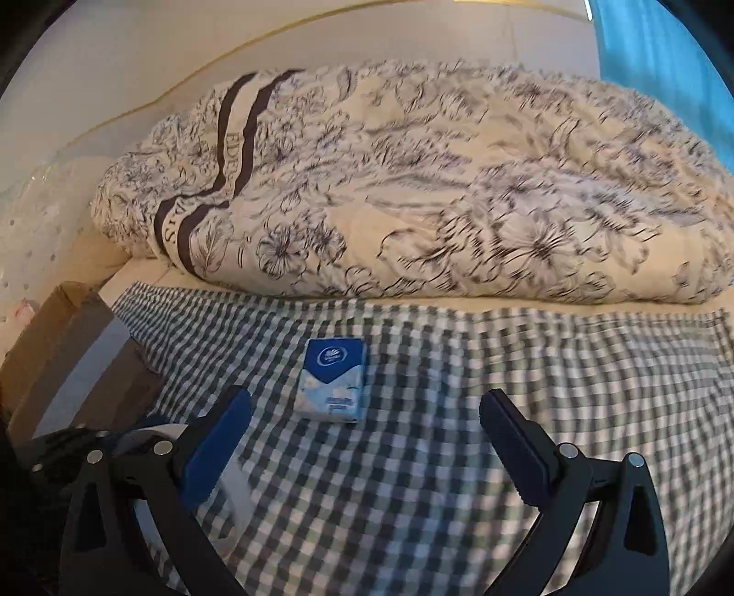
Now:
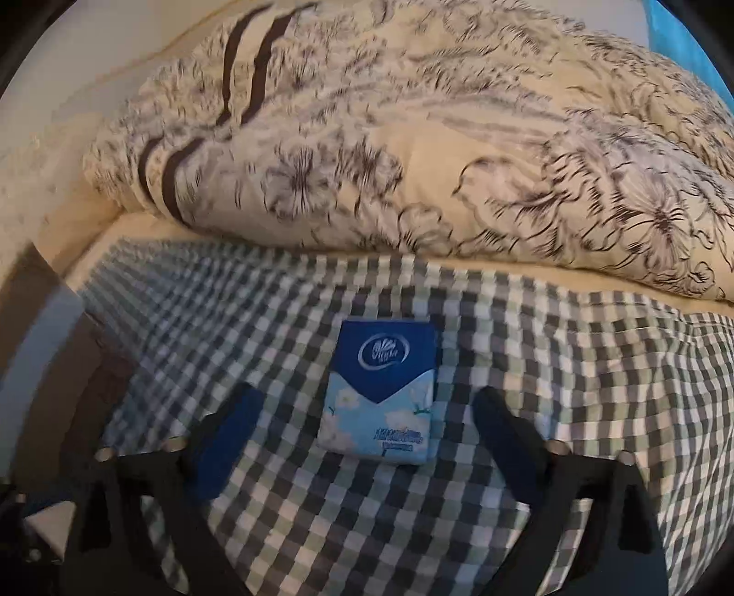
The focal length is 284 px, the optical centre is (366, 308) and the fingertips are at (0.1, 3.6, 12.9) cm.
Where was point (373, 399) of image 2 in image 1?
[325, 381]
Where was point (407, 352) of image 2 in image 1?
[345, 355]
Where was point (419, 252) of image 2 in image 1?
[361, 295]
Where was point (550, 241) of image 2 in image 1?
[447, 280]
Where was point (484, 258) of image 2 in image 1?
[405, 296]
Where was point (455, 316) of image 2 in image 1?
[378, 334]
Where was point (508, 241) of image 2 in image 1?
[418, 284]
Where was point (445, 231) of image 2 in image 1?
[375, 282]
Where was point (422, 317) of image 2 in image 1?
[358, 336]
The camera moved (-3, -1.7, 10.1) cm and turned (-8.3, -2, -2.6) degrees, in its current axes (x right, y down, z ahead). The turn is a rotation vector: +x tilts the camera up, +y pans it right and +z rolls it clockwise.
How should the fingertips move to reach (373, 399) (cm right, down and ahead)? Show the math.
Same point in image 1: (325, 381)
Lens distortion: small
With the camera's turn undone = (325, 381) rotated by (8.3, 2, 2.6) degrees = (334, 337)
Disparity in y = 337 - 399 = -62 px
Pixels from centre = 337 - 308 = 29 px
Depth = (focal length × move down - pixels from centre × move ahead) / disparity = (284 × (-1.7) - 29 × 10.1) / (-62) = (-482.8 - 292.9) / (-62) = -775.7 / (-62) = 12.5 cm
Right of the camera ≈ 0.3 cm
Down from the camera ≈ 4.2 cm
Offset = (right, down, depth) - fingertips = (0.3, 4.2, 12.5) - (0.1, 3.6, 12.9) = (0.2, 0.6, -0.4) cm
Between the fingers? yes
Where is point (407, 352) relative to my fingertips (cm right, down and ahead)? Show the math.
Same point in image 1: (345, 355)
Lens distortion: small
With the camera's turn undone = (345, 355) rotated by (8.3, 2, 2.6) degrees = (354, 313)
Disparity in x = 354 - 407 = -53 px
Pixels from centre = 354 - 366 = -12 px
Depth = (focal length × move right - pixels from centre × move ahead) / disparity = (284 × (-3) - (-12) × 10.1) / (-53) = (-852 - (-121.2)) / (-53) = -730.8 / (-53) = 13.8 cm
Right of the camera = (x - centre x) × depth / focal length = (407 - 366) × 13.8 / 284 = 2.0 cm
Down from the camera = (y - centre y) × depth / focal length = (352 - 308) × 13.8 / 284 = 2.1 cm
Offset = (right, down, depth) - fingertips = (2.0, 2.1, 13.8) - (0.1, 3.6, 12.9) = (1.9, -1.5, 0.9) cm
Between the fingers? maybe
